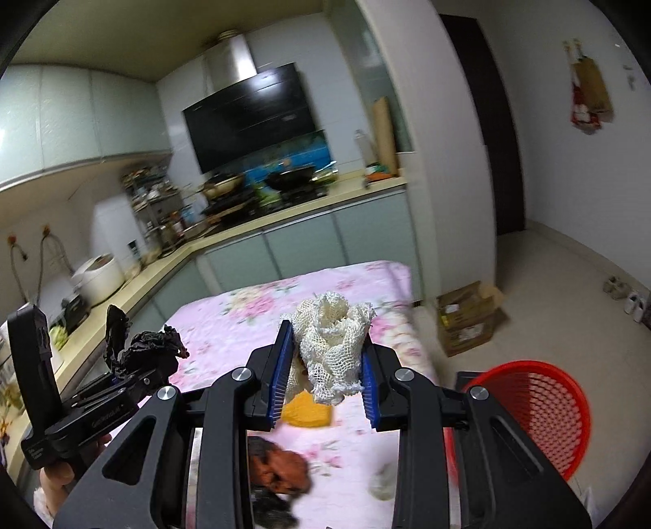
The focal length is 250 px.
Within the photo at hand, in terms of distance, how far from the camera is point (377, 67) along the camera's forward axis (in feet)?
2.739

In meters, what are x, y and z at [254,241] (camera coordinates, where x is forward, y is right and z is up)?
(1.241, -0.350, 0.134)

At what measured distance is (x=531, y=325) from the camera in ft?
3.059

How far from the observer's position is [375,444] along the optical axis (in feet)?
0.719

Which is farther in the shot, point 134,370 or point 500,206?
point 500,206

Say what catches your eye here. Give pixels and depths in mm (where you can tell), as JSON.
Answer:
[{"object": "white foam net", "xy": [331, 346]}, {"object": "cardboard box", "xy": [468, 322], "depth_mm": 937}, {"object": "brown wrapper", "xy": [280, 468], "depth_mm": 188}, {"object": "red mesh trash basket", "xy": [545, 411]}]

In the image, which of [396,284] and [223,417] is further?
[396,284]

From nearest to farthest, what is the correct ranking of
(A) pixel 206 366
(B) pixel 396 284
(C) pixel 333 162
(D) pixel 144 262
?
(A) pixel 206 366
(B) pixel 396 284
(D) pixel 144 262
(C) pixel 333 162

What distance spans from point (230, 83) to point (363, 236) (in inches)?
54.09

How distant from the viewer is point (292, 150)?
1.554 meters

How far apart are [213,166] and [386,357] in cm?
174.1

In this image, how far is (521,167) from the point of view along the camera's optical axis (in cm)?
155.5

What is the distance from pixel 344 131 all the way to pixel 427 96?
2.824ft

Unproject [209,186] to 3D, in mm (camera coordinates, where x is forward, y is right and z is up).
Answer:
(1247, -637, 456)

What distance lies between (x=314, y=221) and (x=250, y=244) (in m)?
0.349

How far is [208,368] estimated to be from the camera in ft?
1.399

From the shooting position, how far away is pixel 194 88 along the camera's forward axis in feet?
4.232

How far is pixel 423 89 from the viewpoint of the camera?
0.704 m
